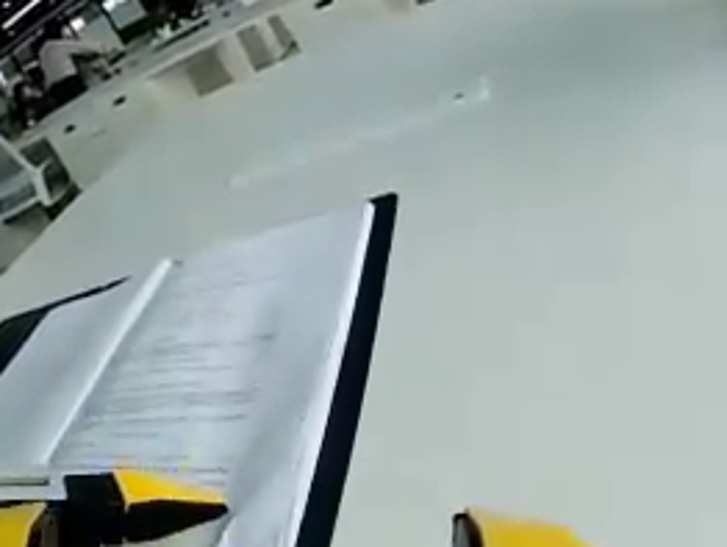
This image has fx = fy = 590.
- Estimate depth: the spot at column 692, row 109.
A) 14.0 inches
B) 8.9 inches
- A) 14.0 inches
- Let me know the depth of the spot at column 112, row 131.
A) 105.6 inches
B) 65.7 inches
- A) 105.6 inches
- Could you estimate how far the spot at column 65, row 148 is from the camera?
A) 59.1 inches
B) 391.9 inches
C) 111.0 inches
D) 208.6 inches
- C) 111.0 inches
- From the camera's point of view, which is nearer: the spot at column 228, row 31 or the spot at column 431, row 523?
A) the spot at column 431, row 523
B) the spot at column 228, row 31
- A) the spot at column 431, row 523
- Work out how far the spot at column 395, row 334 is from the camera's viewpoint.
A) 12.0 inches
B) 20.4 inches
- A) 12.0 inches
